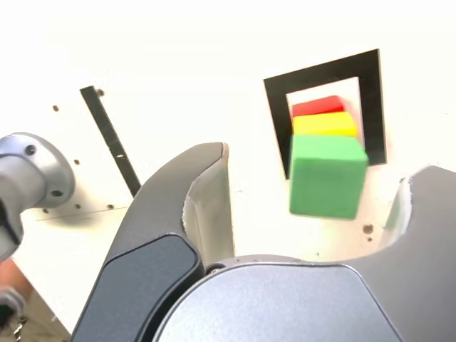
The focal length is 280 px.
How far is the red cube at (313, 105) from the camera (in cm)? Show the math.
Actual size ≈ 4.3 cm
Opposite edges: (292, 108), (343, 102)
Size in pixels = sqrt((343 - 292)^2 + (108 - 102)^2) = 51 px
Distance = focal length * actual size / size in pixels = 280 * 4.3 / 51 = 23.6 cm
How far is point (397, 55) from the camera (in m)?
0.227
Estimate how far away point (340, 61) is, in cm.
23.7
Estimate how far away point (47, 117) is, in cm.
31.8
